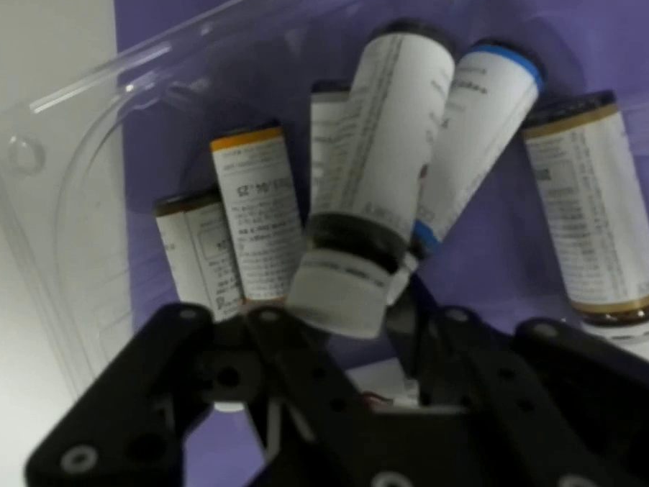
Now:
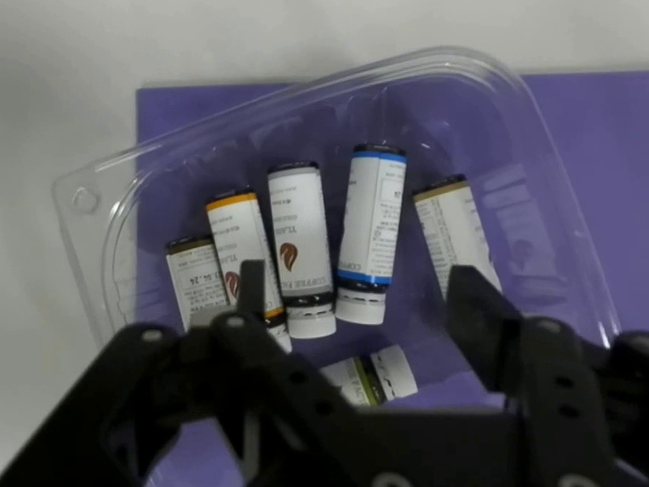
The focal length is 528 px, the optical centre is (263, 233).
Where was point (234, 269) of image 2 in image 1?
[249, 234]
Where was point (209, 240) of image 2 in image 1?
[215, 196]
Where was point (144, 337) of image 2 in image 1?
on the gripper
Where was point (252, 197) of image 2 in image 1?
[275, 134]
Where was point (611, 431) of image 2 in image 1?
on the gripper
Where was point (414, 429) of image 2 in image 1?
on the gripper
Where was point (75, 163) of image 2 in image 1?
[42, 84]
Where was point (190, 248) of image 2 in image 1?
[186, 209]
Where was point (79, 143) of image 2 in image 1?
[45, 56]
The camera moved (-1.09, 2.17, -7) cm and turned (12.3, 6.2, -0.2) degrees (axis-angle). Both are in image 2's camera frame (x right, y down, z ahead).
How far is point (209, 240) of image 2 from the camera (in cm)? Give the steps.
In image 1: (215, 196)
Lens distortion: small
Without the rotation = (215, 196) rotated by (-12.3, -6.2, 0.2) degrees = (156, 310)
Shift in y = 310 − 240 = 70 px
Pixels from centre = 310 − 233 = 77 px
Depth = (focal length × move down − pixels from centre × move ahead) / shift = (528 × 2.17 − 77 × (-7)) / 70 = (1145.76 − (-539)) / 70 = 1684.76 / 70 = 24.1 cm
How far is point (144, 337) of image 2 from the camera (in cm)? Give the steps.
In image 1: it moves with the camera, so can't triangulate
Depth ≈ 11.3 cm
